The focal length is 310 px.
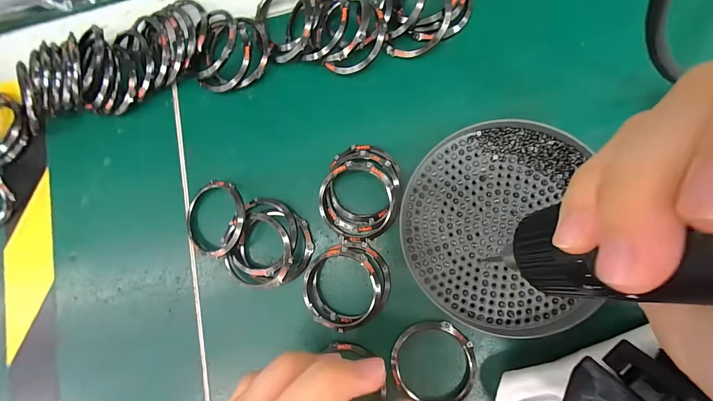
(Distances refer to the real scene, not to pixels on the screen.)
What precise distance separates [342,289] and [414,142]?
0.338ft

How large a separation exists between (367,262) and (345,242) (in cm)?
1.8

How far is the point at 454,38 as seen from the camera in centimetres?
19.9

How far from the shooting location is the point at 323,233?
197 mm

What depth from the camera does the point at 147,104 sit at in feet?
0.70

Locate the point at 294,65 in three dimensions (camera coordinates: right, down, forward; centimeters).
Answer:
(-4.1, -9.0, 20.9)

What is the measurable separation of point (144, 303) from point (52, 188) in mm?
111

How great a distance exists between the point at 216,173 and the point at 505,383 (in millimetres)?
209

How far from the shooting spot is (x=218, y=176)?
20.6 centimetres

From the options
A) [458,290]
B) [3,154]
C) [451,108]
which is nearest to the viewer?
[458,290]

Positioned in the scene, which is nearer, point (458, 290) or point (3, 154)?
point (458, 290)

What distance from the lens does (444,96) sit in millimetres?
198

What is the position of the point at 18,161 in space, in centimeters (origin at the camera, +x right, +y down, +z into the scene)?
(-24.8, -2.9, 22.9)

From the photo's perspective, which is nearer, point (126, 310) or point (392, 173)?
point (392, 173)

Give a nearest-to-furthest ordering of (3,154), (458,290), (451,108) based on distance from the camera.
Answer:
(458,290), (451,108), (3,154)

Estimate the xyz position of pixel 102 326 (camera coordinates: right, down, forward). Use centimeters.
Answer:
(-17.0, 8.5, 21.0)

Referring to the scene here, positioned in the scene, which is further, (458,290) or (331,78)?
(331,78)

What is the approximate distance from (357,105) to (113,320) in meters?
0.22

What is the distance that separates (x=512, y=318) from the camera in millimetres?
172

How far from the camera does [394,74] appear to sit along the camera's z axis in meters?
0.20

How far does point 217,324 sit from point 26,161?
0.19m

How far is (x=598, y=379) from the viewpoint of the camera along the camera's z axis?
0.419 feet

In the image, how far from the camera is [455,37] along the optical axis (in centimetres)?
19.9
